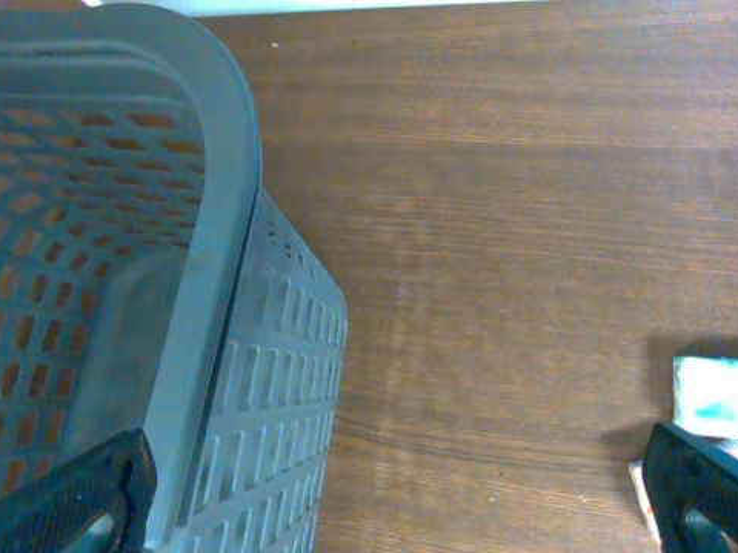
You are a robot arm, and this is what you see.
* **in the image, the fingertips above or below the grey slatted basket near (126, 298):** below
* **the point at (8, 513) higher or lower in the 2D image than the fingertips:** lower
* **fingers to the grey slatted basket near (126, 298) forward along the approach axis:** 12.9 in
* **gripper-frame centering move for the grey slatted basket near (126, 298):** left: 9.9 in and down: 5.7 in
